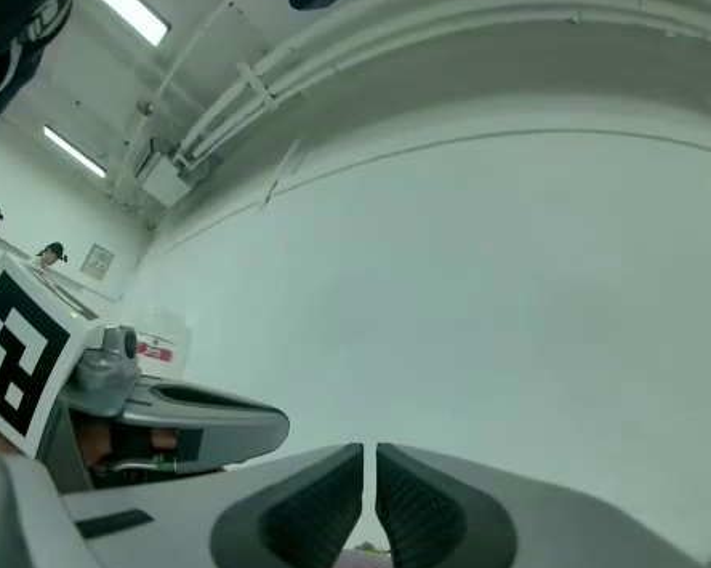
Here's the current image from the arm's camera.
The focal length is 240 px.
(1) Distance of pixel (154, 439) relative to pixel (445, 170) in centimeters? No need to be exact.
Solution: 97 centimeters
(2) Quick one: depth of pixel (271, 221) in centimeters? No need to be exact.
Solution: 126 centimeters
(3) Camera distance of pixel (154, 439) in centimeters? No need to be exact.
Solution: 8 centimeters
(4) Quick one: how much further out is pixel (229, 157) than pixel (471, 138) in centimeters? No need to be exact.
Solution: 203 centimeters
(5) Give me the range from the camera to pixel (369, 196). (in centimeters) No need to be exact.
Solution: 94 centimeters
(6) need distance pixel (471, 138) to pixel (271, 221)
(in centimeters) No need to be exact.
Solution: 102 centimeters
